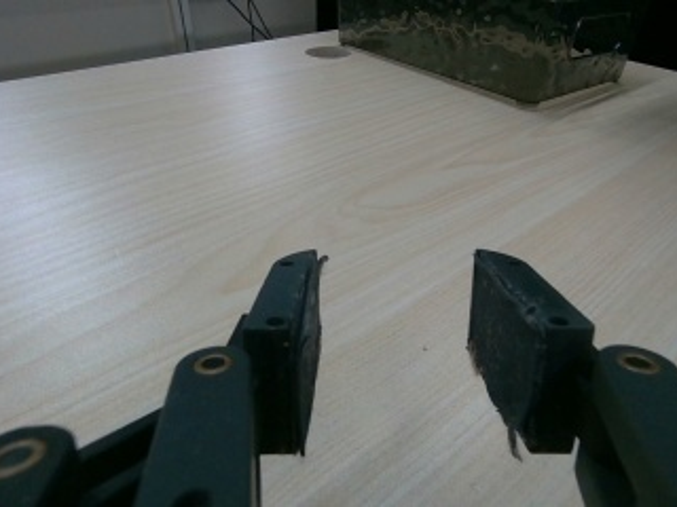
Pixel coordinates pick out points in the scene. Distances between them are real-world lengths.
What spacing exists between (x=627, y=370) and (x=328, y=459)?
89 millimetres

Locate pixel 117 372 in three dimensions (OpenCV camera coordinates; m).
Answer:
(-0.072, 0.039, 0.151)

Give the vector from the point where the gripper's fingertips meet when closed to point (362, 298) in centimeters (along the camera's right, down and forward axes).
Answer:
(-0.6, 1.2, 7.1)

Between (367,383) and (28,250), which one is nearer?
(367,383)

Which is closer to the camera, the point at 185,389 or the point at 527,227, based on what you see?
the point at 185,389

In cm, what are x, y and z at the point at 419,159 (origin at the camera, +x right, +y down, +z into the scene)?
(5.2, -6.0, 29.0)

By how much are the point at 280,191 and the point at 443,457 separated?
6.48 inches

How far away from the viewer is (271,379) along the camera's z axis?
0.075 meters

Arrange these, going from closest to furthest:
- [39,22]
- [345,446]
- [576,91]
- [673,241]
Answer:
[345,446]
[673,241]
[576,91]
[39,22]

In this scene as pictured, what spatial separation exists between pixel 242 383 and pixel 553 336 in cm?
4.7

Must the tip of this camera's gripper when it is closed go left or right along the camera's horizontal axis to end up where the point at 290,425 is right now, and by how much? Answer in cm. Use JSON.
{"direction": "left", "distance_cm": 2.3}

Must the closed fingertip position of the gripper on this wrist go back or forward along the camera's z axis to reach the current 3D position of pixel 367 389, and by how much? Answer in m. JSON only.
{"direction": "forward", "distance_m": 0.036}

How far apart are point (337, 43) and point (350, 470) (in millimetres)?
506

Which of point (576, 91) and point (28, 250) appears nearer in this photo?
point (28, 250)

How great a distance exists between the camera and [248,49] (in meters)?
0.498

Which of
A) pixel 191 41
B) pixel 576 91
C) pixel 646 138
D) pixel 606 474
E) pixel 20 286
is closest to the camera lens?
pixel 606 474

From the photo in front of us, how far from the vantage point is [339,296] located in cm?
18.4

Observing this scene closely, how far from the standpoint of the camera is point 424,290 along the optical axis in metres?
0.188

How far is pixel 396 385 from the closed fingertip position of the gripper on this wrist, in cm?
5.3

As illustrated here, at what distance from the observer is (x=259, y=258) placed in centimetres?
20.3

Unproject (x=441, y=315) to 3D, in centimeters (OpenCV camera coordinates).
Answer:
(4.0, 2.4, 17.6)

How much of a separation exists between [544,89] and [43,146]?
359 millimetres

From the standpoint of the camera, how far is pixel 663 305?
184mm

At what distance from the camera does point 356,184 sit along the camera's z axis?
26.0 centimetres

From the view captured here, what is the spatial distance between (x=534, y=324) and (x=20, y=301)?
0.608 feet

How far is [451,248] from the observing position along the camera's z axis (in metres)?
0.213

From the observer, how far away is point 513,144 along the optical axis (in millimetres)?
315
